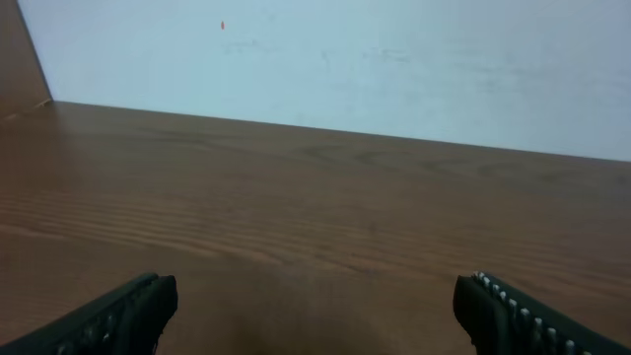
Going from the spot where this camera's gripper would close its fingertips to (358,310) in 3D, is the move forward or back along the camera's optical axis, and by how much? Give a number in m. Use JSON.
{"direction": "forward", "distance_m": 0.187}

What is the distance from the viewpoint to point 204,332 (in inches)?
9.89

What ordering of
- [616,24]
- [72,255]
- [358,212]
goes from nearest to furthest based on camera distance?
[72,255]
[358,212]
[616,24]

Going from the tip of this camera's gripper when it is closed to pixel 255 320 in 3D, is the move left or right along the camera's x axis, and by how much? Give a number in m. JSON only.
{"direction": "left", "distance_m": 0.051}

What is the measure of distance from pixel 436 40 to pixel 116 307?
56.3 centimetres

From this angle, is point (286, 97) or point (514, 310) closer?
point (514, 310)

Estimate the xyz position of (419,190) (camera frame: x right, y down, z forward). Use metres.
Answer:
(0.143, 0.018, 0.453)

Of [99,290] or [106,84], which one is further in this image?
[106,84]

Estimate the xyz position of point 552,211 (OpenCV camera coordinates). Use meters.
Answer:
(0.324, 0.046, 0.439)

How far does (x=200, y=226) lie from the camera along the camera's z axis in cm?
35.5

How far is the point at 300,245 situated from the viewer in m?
0.344

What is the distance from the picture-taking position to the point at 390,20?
1.648 feet

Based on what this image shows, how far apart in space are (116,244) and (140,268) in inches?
1.85

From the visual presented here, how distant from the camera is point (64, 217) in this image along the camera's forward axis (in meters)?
0.349

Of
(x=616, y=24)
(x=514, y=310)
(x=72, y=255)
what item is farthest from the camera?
(x=616, y=24)

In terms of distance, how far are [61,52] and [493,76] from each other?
76.0 cm

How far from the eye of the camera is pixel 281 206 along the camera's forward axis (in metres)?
0.398

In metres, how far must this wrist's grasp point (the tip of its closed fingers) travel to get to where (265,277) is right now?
0.221

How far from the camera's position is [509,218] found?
1.366ft

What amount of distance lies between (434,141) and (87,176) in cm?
56.2

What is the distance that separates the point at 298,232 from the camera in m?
0.360

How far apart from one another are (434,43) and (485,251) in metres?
0.342

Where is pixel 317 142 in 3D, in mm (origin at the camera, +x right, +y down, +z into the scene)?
(-1, -62, 558)

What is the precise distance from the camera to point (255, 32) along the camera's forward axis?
1.712 ft

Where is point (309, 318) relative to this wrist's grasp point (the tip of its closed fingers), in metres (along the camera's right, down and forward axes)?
(-0.007, 0.085, 0.176)

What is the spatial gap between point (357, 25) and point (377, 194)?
0.276m
